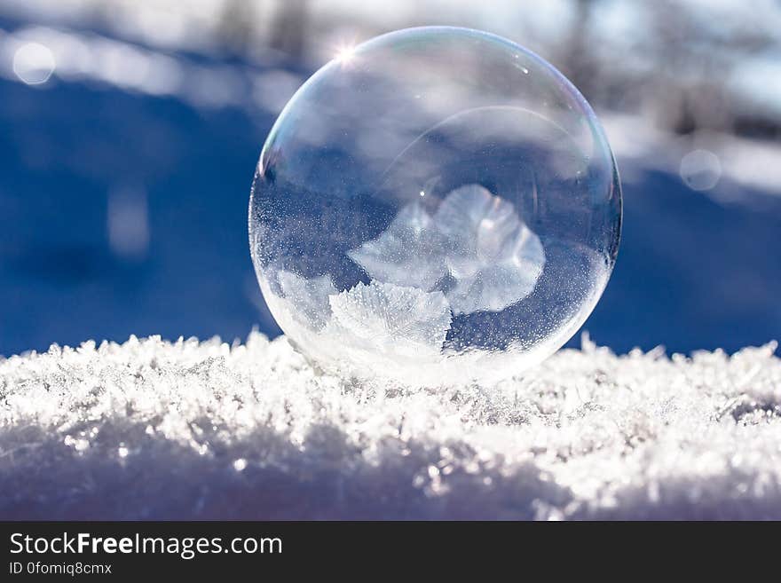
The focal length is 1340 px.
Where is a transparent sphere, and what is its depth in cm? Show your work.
Pixel: (433, 210)
Edge pixels: (257, 271), (609, 149)
Size in pixels = √((609 − 257)² + (271 − 149)²) = 373 px
True size ≈ 7.0 cm
Distance from the camera = focal length × true size / size in pixels = 1340 × 7.0 / 373 = 25.1 cm
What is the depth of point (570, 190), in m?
0.252
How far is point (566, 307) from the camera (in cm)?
25.5
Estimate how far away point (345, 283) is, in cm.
25.0
